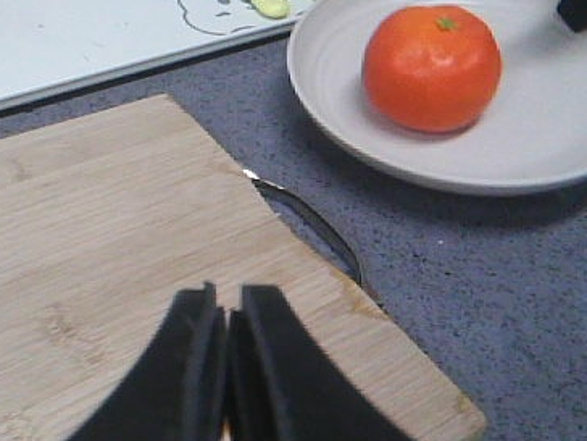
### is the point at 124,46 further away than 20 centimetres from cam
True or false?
True

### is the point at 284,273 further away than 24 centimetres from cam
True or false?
True

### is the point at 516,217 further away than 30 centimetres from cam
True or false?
True

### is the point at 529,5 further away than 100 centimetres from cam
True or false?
False

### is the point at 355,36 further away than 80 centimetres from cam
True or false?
False

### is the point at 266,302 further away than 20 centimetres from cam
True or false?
False

